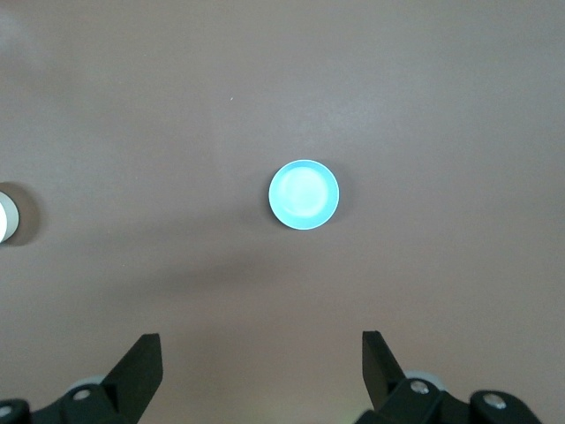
Give the depth of the blue bowl at 303,195 relative to the camera. In cm, please.
63.1 centimetres
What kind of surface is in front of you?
A plain, smooth greyish-brown surface
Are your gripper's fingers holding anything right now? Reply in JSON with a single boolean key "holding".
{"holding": false}
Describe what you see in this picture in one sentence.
A round light-blue dish or bowl sits on a plain greyish-brown surface, with part of a round white object at the left edge and two black gripper fingers at the bottom.
